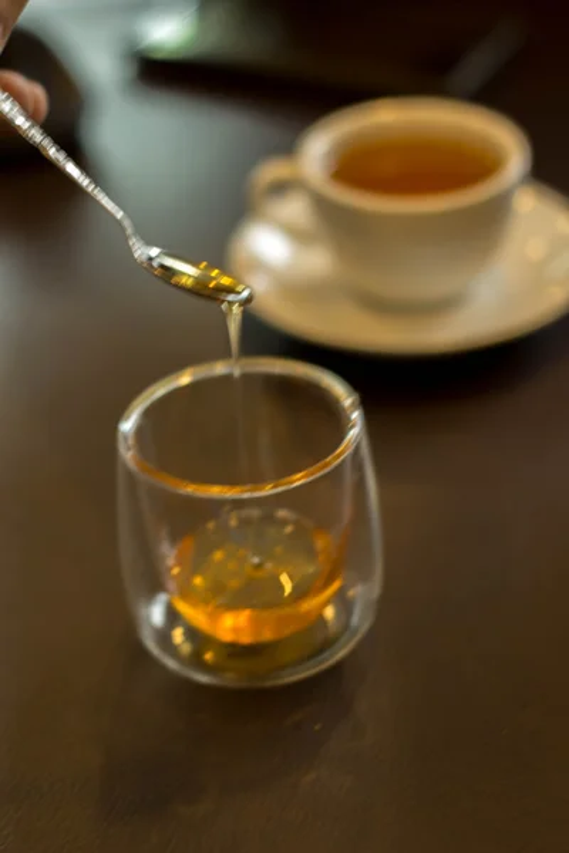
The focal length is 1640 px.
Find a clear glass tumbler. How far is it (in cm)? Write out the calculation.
Location: (249, 521)
Edges: (241, 361), (258, 683)
Span in the image = √((258 - 241)² + (683 - 361)²) = 322 px
True span ≈ 10.2 cm
Depth = focal length · true span / span in the image = 1640 · 10.2 / 322 = 52.0 cm
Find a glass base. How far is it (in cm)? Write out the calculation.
Location: (258, 656)
Edges: (150, 650), (360, 639)
Span in the image = √((360 - 150)² + (650 - 639)²) = 210 px
True span ≈ 6.6 cm
Depth = focal length · true span / span in the image = 1640 · 6.6 / 210 = 51.5 cm
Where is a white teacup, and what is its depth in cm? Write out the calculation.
Location: (404, 223)
Edges: (251, 186), (509, 209)
Span in the image = √((509 - 251)² + (209 - 186)²) = 259 px
True span ≈ 10.2 cm
Depth = focal length · true span / span in the image = 1640 · 10.2 / 259 = 64.6 cm
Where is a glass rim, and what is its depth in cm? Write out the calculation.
Location: (225, 368)
Edges: (117, 442), (362, 411)
Span in the image = √((362 - 117)² + (442 - 411)²) = 247 px
True span ≈ 7.8 cm
Depth = focal length · true span / span in the image = 1640 · 7.8 / 247 = 51.8 cm
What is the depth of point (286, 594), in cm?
50.9
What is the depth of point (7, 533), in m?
0.566
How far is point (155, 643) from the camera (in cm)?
51.7
